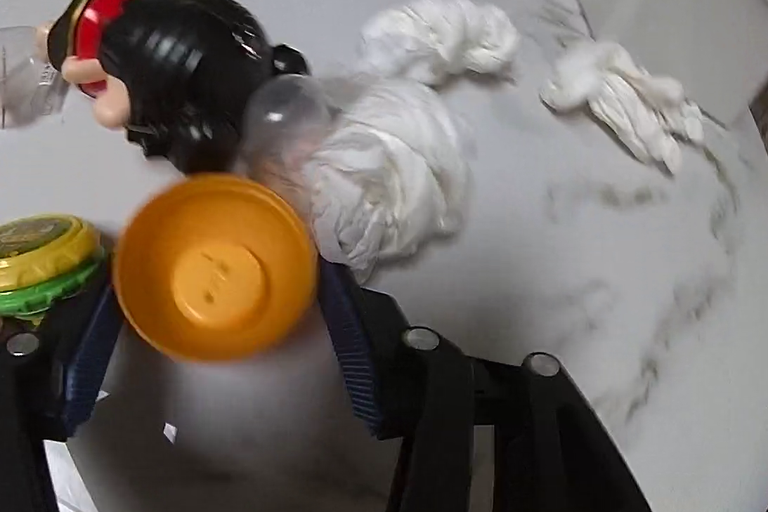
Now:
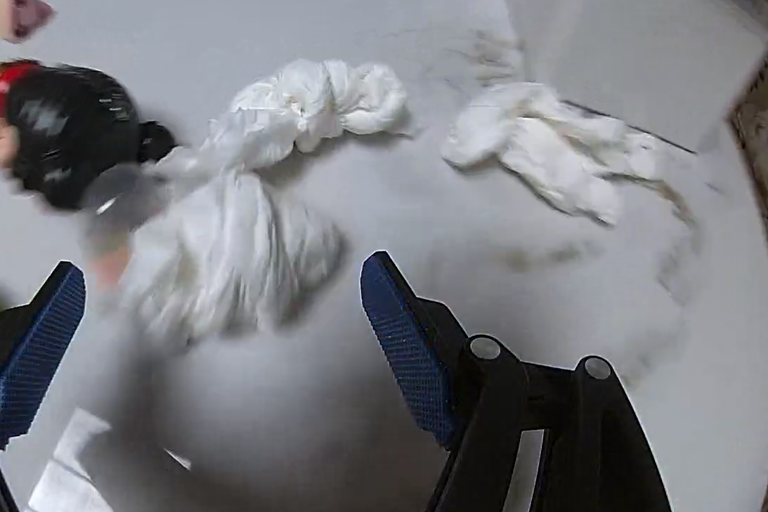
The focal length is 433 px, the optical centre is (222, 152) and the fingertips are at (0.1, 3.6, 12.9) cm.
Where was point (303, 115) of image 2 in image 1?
[441, 46]
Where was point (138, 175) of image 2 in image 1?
[306, 87]
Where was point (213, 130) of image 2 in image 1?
[366, 49]
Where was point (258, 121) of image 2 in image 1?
[406, 46]
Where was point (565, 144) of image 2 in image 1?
[639, 100]
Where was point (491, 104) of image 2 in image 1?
[585, 55]
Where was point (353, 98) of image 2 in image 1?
[479, 36]
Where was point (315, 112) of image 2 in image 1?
[452, 43]
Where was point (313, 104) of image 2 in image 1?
[452, 36]
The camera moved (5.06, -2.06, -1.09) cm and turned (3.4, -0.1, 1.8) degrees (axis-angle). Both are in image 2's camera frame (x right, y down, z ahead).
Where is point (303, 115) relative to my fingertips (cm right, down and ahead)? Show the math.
In image 1: (441, 46)
Lens distortion: too large to triangulate
Estimated depth ≈ 15.1 cm
Right of the camera = (x - centre x) × depth / focal length = (303 - 222) × 15.1 / 433 = 2.8 cm
Down from the camera = (y - centre y) × depth / focal length = (115 - 152) × 15.1 / 433 = -1.3 cm
Offset = (right, down, depth) - fingertips = (2.8, -1.3, 15.1) - (0.1, 3.6, 12.9) = (2.7, -4.9, 2.2) cm
Is that point where the fingertips would close? no
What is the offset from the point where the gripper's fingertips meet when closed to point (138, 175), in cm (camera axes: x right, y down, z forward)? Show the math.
In image 1: (306, 87)
Lens distortion: small
With the camera's turn undone = (306, 87) rotated by (-3.4, 0.1, -1.8) degrees = (305, 110)
Parallax in x = 305 - 138 = 167 px
Pixels from centre = 305 - 222 = 83 px
Depth = (focal length × move right - pixels from centre × move ahead) / parallax = (433 × 5.06 - 83 × (-1.09)) / 167 = (2190.98 - (-90.47)) / 167 = 2281.45 / 167 = 13.7 cm
Right of the camera = (x - centre x) × depth / focal length = (138 - 222) × 13.7 / 433 = -2.7 cm
Down from the camera = (y - centre y) × depth / focal length = (175 - 152) × 13.7 / 433 = 0.7 cm
Offset = (right, down, depth) - fingertips = (-2.7, 0.7, 13.7) - (0.1, 3.6, 12.9) = (-2.8, -2.9, 0.8) cm
Is that point where the fingertips would close? no
